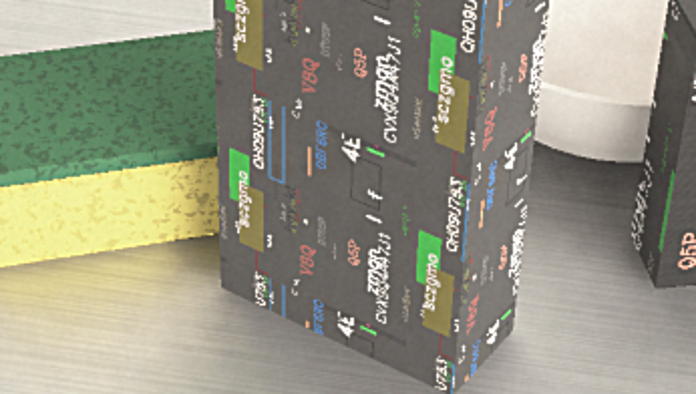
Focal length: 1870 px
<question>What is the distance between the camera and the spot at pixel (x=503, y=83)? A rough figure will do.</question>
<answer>0.52 m.</answer>
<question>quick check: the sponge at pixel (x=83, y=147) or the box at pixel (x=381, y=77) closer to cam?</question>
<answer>The box.</answer>
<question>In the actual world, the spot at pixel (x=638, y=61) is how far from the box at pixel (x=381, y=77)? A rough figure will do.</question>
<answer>0.22 m.</answer>
